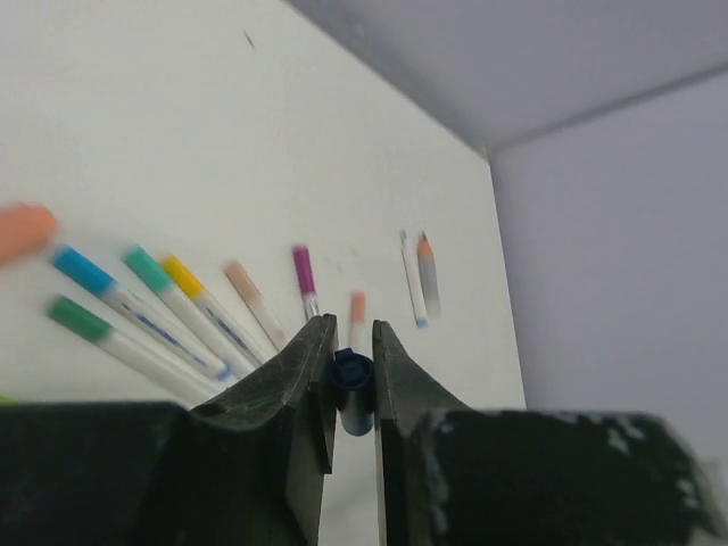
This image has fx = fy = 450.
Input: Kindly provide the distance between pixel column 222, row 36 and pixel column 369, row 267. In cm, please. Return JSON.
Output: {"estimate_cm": 24.4}
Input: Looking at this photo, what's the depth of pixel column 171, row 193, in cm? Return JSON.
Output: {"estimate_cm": 29.4}
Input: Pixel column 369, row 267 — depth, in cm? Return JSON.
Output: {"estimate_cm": 46.3}
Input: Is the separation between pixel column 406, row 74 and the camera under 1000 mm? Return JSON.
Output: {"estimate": true}
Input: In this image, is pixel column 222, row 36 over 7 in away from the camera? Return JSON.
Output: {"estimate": true}
